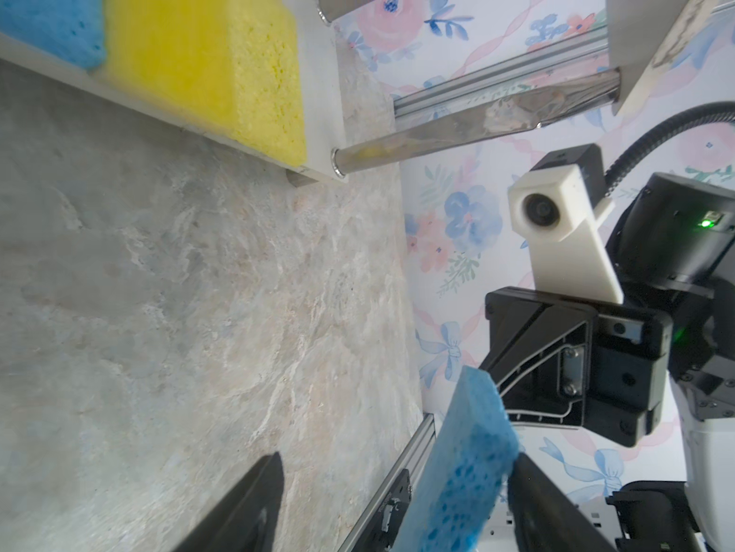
Prompt: If the blue sponge seen at (475, 449) and the yellow sponge seen at (206, 57) were towed in a line straight toward the camera, would the yellow sponge seen at (206, 57) be in front?
Response: No.

Prompt: A person facing toward the camera: which side of the yellow sponge seen at (206, 57) is the blue sponge seen at (475, 449) on for them, right or left?
Response: Left.

Prompt: Imagine a barrier running down the left edge of the frame. Which would be nearer to it sideways, the yellow sponge seen at (206, 57) or the blue sponge seen at (475, 449)?
Response: The yellow sponge.

Prompt: If this photo were rotated 180 degrees, which would then sit nearer the bottom edge, the blue sponge seen at (475, 449) or the yellow sponge seen at (206, 57)?
Response: The yellow sponge.

